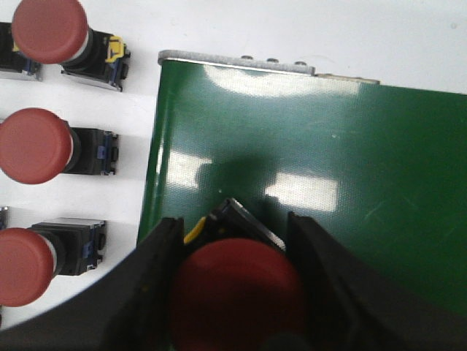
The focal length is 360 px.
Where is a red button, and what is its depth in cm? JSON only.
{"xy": [36, 146], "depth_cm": 17.7}
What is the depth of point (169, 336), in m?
0.103
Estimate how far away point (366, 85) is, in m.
0.179
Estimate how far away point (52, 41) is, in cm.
17.9
